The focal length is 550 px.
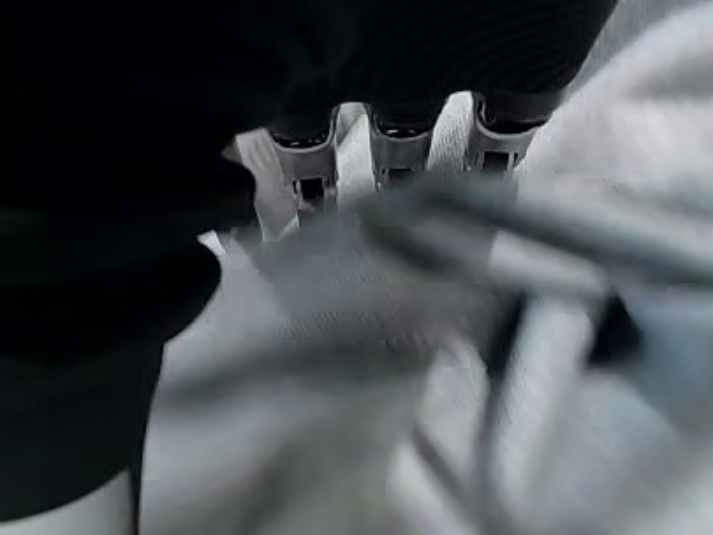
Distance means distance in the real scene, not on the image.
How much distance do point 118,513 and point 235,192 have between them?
45 millimetres

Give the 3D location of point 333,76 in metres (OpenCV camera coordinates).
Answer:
(-0.003, -0.028, 0.083)

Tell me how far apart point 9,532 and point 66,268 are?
0.04 m

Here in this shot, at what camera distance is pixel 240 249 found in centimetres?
14.6

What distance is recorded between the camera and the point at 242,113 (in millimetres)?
64

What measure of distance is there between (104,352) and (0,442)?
0.01m

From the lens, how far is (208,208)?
0.07 metres

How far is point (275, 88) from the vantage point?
0.07 metres

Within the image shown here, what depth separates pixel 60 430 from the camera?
6.1 centimetres

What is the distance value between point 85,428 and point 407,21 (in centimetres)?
6.3

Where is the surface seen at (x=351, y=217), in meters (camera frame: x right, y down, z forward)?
(-0.001, -0.013, 0.140)

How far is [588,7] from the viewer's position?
0.257ft

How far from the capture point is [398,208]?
13.7 centimetres

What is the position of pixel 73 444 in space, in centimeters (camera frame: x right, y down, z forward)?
(-3.2, 2.0, 6.3)

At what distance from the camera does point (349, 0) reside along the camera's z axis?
0.211ft

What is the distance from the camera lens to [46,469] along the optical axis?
0.205ft

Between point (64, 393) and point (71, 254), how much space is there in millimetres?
16
